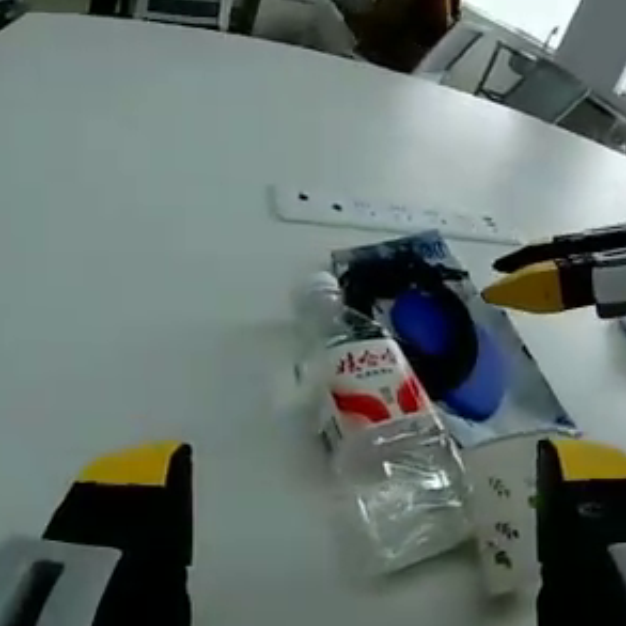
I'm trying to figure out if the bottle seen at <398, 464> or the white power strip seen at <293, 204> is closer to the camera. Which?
Should be the bottle.
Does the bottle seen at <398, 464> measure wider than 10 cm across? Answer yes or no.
No.
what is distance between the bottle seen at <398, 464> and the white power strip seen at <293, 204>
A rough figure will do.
Just about 11 in.
